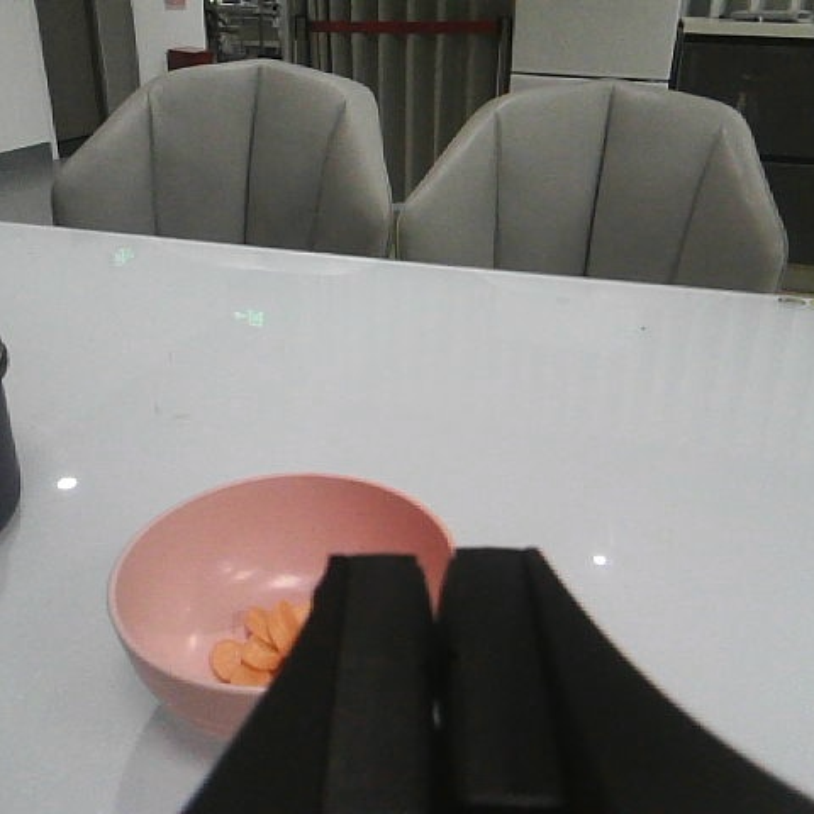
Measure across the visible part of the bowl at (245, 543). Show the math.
True size: about 13.2 cm
Opposite edges: (132, 665), (400, 493)
Apparent size = sqrt((400 - 132)^2 + (665 - 493)^2) = 318 px
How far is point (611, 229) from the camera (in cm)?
112.4
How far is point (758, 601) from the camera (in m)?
0.41
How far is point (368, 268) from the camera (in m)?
0.88
